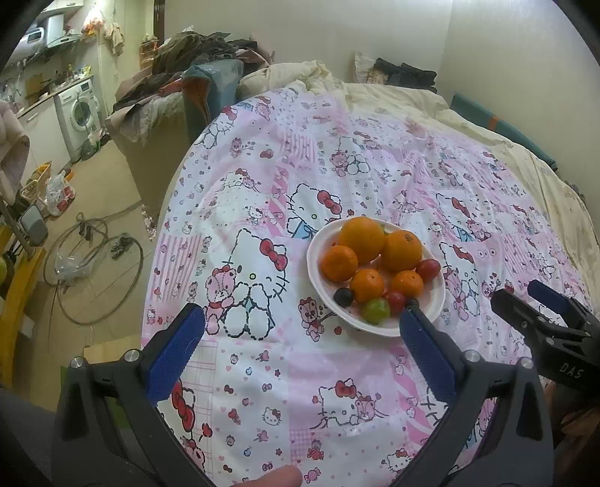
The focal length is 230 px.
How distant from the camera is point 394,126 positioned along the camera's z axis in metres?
0.703

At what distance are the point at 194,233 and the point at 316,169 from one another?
262 millimetres

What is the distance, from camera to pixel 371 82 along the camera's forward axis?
1204 mm

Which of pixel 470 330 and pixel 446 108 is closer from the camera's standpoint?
pixel 470 330

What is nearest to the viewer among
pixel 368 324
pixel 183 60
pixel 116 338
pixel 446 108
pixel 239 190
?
pixel 368 324

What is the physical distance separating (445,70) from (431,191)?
5.173ft

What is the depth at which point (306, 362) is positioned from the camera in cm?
21.1

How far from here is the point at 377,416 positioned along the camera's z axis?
17.4 centimetres

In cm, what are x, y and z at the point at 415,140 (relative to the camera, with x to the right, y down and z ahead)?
(32.7, -28.7, 56.1)

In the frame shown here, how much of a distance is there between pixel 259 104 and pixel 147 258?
76.3cm

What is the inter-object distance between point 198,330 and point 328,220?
0.293m

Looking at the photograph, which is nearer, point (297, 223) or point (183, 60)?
point (297, 223)

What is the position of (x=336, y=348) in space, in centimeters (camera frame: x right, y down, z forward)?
(3.8, 11.7, 23.0)

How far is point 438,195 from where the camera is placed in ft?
1.451

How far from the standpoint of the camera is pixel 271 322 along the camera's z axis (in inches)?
8.91

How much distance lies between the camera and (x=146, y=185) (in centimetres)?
73.5

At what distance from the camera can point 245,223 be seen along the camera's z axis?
0.979 feet

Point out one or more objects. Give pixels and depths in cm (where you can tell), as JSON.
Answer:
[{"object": "hose", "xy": [141, 265], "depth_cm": 79.4}, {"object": "white plate", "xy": [319, 247], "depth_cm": 30.8}, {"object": "washing machine", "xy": [81, 109]}, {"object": "green grape", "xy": [376, 310], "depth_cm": 23.8}]
